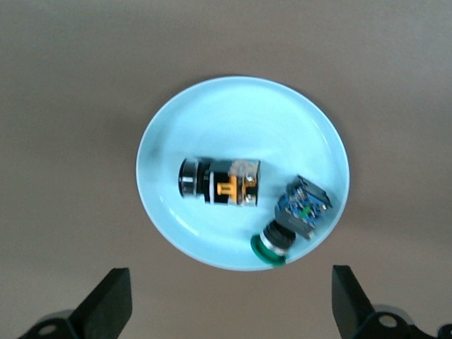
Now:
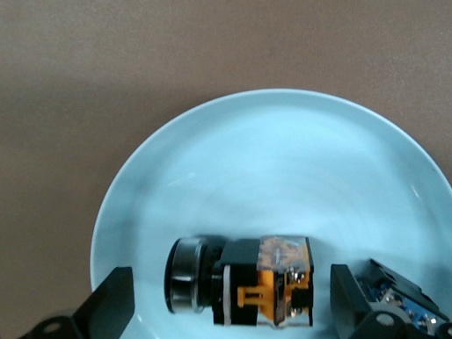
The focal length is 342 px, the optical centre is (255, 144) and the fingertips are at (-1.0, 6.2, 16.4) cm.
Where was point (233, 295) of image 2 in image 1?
[215, 188]
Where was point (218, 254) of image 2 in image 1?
[207, 167]
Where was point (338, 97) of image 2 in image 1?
[276, 83]
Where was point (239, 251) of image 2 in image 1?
[219, 165]
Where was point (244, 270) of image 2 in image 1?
[221, 175]
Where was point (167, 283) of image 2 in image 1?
[180, 182]
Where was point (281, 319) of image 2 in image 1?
[240, 201]
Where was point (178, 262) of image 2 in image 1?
[186, 171]
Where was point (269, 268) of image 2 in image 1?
[234, 175]
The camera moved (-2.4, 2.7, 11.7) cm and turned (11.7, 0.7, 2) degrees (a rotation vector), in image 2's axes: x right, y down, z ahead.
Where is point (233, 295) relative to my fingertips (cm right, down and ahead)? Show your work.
Match in image 1: (215, 188)
Lens distortion: small
Without the rotation = (215, 188) rotated by (-11.7, -0.7, -2) degrees = (212, 264)
Parallax in y = 264 - 295 = -31 px
Pixels from centre = 264 - 144 = 120 px
Depth = (focal length * move down - pixels from centre * move ahead) / parallax = (342 * 2.7 - 120 * 11.7) / (-31) = (923.4 - 1404) / (-31) = -480.6 / (-31) = 15.5 cm
Right of the camera = (x - centre x) * depth / focal length = (233 - 255) * 15.5 / 342 = -1.0 cm
Down from the camera = (y - centre y) * depth / focal length = (295 - 144) * 15.5 / 342 = 6.8 cm
From the fingertips = (right, down, depth) - fingertips = (-1.0, 6.8, 15.5) - (-1.0, 6.2, 16.4) = (0.0, 0.6, -0.9) cm
Would the fingertips close on that exact spot? yes
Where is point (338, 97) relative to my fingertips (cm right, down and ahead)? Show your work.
Match in image 1: (276, 83)
Lens distortion: small
Without the rotation = (276, 83) rotated by (-11.7, -0.7, -2) degrees = (271, 153)
Parallax in x = 271 - 338 = -67 px
Pixels from centre = 271 - 255 = 16 px
Depth = (focal length * move right - pixels from centre * move ahead) / parallax = (342 * (-2.4) - 16 * 11.7) / (-67) = (-820.8 - 187.2) / (-67) = -1008 / (-67) = 15.0 cm
Right of the camera = (x - centre x) * depth / focal length = (338 - 255) * 15.0 / 342 = 3.6 cm
Down from the camera = (y - centre y) * depth / focal length = (97 - 144) * 15.0 / 342 = -2.1 cm
From the fingertips = (right, down, depth) - fingertips = (3.6, -2.1, 15.0) - (-1.0, 6.2, 16.4) = (4.6, -8.3, -1.4) cm
Would the fingertips close on that exact spot? no
